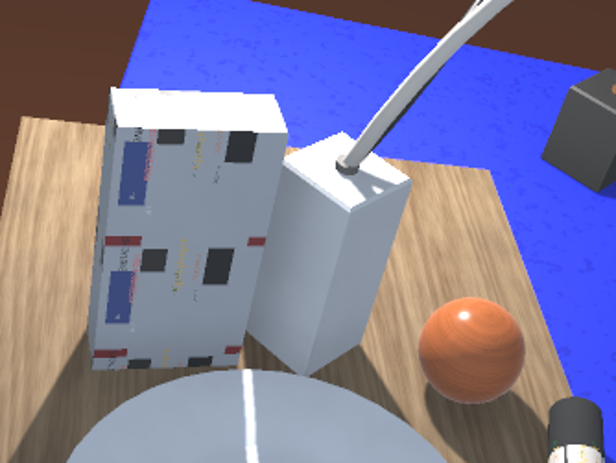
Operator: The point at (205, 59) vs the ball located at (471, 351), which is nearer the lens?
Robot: The ball located at (471, 351) sits closer.
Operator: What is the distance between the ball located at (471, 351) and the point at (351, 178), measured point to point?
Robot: Around 129 millimetres.
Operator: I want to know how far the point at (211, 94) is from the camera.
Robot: About 571 millimetres.
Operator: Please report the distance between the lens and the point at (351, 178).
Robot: I'd estimate 606 millimetres.
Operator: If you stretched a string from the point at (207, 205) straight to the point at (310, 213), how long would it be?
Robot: 63 millimetres
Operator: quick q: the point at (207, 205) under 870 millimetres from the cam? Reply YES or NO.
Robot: YES
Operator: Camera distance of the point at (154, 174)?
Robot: The camera is 554 millimetres from the point at (154, 174).
